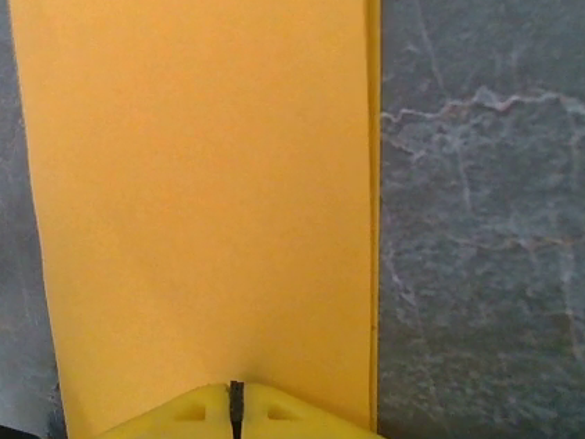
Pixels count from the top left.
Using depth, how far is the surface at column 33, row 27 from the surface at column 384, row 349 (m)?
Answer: 0.111 m
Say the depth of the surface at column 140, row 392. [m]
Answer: 0.117 m
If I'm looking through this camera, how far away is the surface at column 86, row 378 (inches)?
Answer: 5.3 in
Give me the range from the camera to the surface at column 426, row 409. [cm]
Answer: 7.3 cm
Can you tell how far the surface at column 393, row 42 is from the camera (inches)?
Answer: 2.7 in
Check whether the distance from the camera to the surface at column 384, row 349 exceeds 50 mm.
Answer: yes
